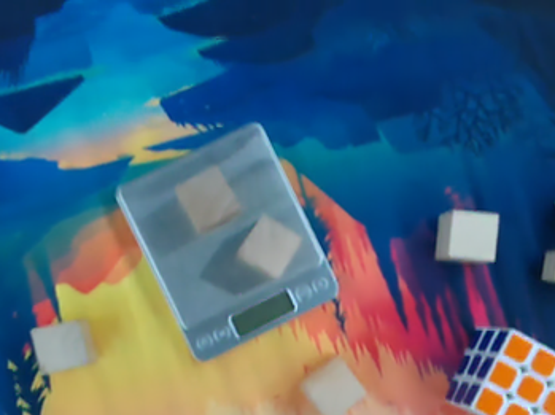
gripper opening for the small pale wooden cube at column 64, row 347 = 3 cm
the puzzle cube at column 516, row 382 distance from viewpoint = 44 cm
